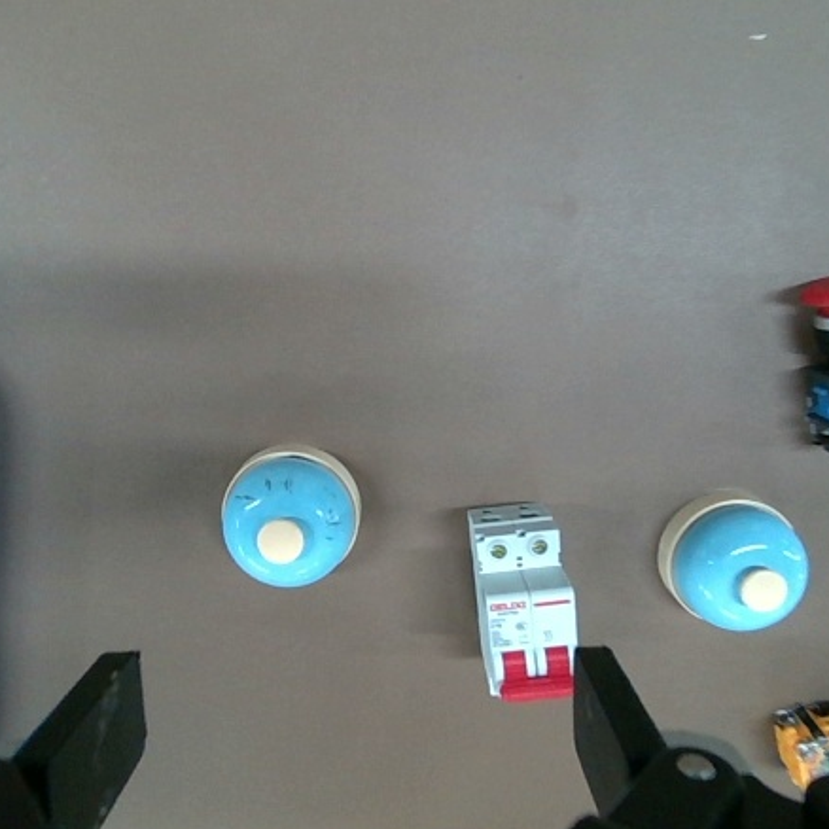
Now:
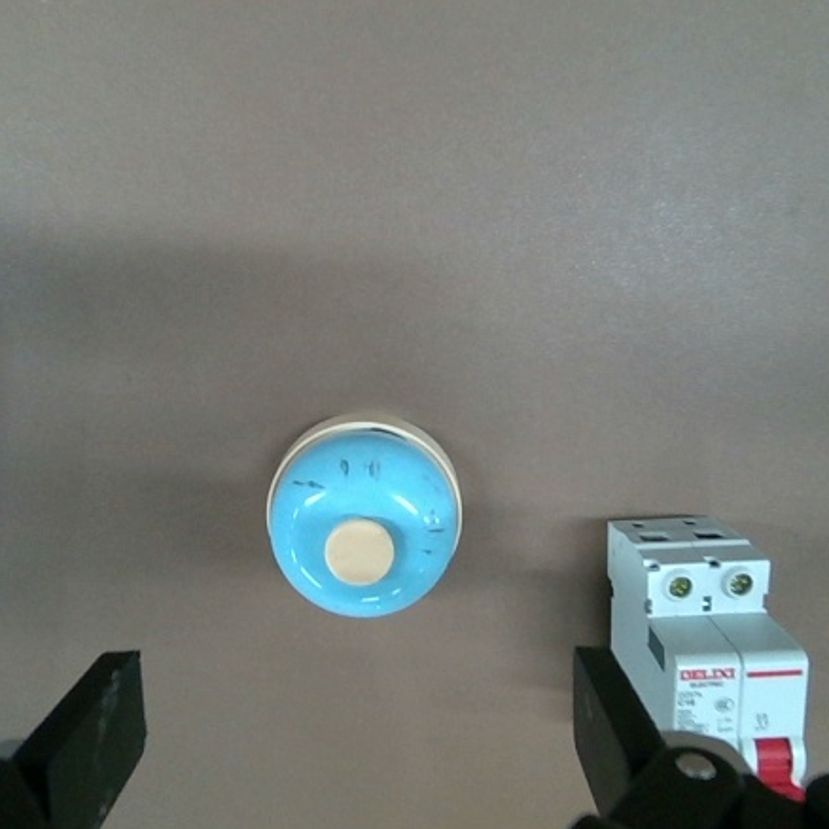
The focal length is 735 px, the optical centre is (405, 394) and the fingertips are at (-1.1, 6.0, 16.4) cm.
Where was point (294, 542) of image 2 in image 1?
[238, 536]
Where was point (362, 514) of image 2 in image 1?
[281, 515]
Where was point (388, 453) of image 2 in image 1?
[299, 473]
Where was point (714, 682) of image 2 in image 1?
[513, 611]
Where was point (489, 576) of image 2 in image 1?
[386, 553]
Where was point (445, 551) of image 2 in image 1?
[345, 537]
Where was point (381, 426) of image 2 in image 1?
[296, 454]
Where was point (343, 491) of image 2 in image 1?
[268, 501]
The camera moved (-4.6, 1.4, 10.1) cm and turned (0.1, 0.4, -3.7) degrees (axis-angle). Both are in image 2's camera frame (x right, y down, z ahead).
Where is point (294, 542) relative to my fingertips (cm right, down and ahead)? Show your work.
Match in image 1: (238, 536)
Lens distortion: small
With the camera's turn undone = (238, 536) rotated by (-0.1, -0.4, 3.7) degrees = (224, 526)
Disparity in x = 224 − 294 = -70 px
Pixels from centre = 224 − 405 = -181 px
Depth = (focal length × move right − pixels from centre × move ahead) / disparity = (735 × (-4.6) − (-181) × 10.1) / (-70) = (-3381 − (-1828.1)) / (-70) = -1552.9 / (-70) = 22.2 cm
Right of the camera = (x − centre x) × depth / focal length = (294 − 405) × 22.2 / 735 = -3.4 cm
Down from the camera = (y − centre y) × depth / focal length = (542 − 394) × 22.2 / 735 = 4.5 cm
From the fingertips = (right, down, depth) − fingertips = (-3.4, 4.5, 22.2) − (-1.1, 6.0, 16.4) = (-2.3, -1.5, 5.8) cm
Would closing now pinch that exact spot? no
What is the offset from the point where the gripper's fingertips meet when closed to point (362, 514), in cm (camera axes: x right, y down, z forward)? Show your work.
Match in image 1: (281, 515)
Lens distortion: small
With the camera's turn undone = (281, 515) rotated by (-0.1, -0.4, 3.7) degrees = (268, 508)
Disparity in x = 268 − 362 = -94 px
Pixels from centre = 268 − 405 = -137 px
Depth = (focal length × move right − pixels from centre × move ahead) / disparity = (735 × (-4.6) − (-137) × 10.1) / (-94) = (-3381 − (-1383.7)) / (-94) = -1997.3 / (-94) = 21.2 cm
Right of the camera = (x − centre x) × depth / focal length = (362 − 405) × 21.2 / 735 = -1.2 cm
Down from the camera = (y − centre y) × depth / focal length = (514 − 394) × 21.2 / 735 = 3.5 cm
From the fingertips = (right, down, depth) − fingertips = (-1.2, 3.5, 21.2) − (-1.1, 6.0, 16.4) = (-0.1, -2.5, 4.8) cm
Would closing now pinch that exact spot? no
